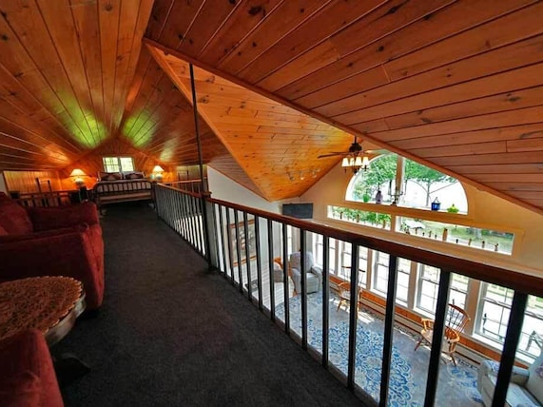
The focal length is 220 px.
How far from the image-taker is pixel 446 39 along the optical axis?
1126mm

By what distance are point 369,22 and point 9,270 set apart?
2416mm

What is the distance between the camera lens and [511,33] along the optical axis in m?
1.02

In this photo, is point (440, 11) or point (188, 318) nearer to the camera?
point (440, 11)

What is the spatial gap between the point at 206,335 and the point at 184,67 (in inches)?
96.7

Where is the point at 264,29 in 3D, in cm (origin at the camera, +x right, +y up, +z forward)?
(-4, 106, 136)

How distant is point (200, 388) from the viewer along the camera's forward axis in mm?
1108

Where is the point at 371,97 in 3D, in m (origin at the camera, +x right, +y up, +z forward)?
(0.76, 0.81, 1.71)

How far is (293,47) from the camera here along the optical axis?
143 cm

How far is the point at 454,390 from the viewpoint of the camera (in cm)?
359

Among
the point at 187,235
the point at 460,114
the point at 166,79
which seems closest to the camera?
the point at 460,114

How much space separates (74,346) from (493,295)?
6.06 metres

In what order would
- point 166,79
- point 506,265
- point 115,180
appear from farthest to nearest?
point 115,180, point 506,265, point 166,79

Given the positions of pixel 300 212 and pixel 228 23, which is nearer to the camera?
pixel 228 23

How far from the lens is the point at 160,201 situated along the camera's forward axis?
183 inches

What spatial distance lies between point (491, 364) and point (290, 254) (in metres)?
4.96

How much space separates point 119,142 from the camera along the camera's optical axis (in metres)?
6.98

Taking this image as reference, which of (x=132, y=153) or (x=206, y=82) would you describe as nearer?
(x=206, y=82)

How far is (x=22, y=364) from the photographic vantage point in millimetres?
529

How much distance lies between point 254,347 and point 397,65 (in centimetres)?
190

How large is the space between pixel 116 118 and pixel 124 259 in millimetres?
2574

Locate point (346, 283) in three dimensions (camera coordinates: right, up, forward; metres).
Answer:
(2.00, -2.14, 6.02)

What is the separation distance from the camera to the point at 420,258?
0.77 metres
